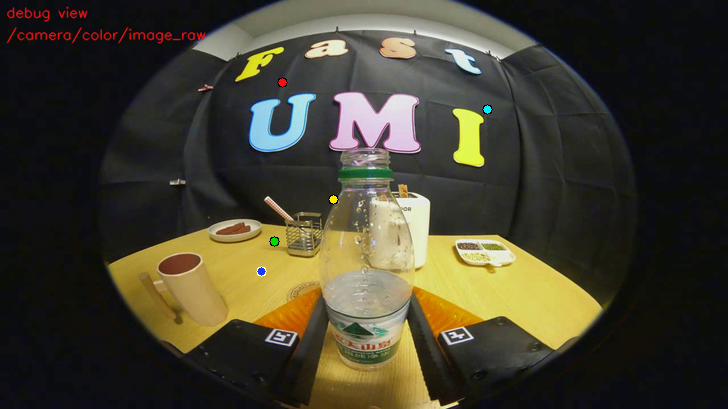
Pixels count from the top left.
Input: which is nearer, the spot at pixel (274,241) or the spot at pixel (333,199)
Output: spot at pixel (274,241)
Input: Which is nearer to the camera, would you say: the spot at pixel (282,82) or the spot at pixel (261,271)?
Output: spot at pixel (261,271)
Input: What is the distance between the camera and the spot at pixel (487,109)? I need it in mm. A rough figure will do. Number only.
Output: 591
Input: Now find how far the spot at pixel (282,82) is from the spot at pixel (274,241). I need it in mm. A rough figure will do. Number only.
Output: 831
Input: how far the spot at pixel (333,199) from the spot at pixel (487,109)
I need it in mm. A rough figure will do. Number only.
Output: 826
